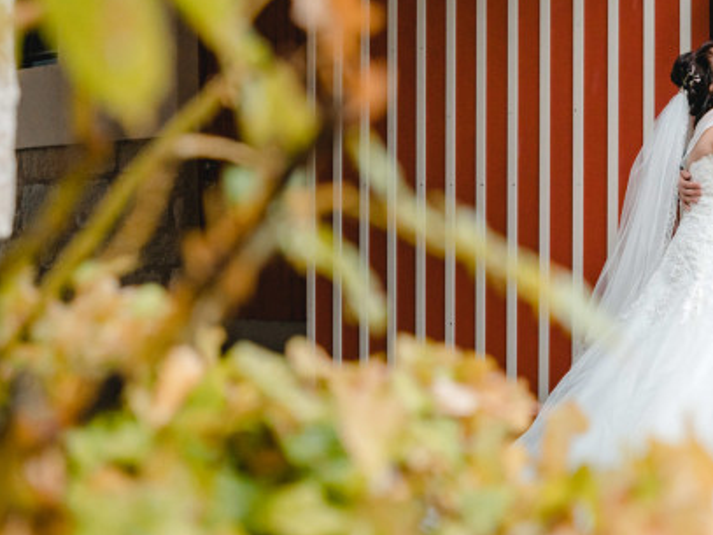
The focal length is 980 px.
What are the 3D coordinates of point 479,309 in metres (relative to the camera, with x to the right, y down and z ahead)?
(0.56, 0.19, 4.45)

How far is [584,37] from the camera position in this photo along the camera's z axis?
414 cm

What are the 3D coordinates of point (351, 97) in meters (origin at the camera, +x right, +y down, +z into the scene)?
(0.00, -0.09, 0.50)

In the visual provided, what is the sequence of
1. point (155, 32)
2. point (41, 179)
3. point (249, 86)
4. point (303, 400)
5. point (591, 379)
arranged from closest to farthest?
point (155, 32) < point (249, 86) < point (303, 400) < point (591, 379) < point (41, 179)

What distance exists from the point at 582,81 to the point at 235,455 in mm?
3712

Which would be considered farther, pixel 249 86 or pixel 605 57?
pixel 605 57

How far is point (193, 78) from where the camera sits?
6.21 m

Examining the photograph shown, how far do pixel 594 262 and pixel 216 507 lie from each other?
3.73 metres

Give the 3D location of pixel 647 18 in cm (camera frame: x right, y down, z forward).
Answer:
(122, -105, 398)

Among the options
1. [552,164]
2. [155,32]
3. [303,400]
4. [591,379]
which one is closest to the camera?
[155,32]

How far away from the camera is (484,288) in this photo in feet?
14.5

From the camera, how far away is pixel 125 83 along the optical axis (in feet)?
1.14

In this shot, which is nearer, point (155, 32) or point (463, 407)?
point (155, 32)

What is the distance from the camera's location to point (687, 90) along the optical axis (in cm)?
367

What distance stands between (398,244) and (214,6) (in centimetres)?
424

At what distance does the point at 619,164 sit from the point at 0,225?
3.35m

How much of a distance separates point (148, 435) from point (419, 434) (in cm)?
19

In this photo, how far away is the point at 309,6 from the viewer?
496mm

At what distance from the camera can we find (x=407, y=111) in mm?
4638

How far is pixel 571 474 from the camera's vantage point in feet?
2.33

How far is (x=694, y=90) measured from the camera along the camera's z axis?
3637mm

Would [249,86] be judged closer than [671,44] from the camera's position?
Yes

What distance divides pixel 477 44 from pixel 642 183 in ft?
3.47
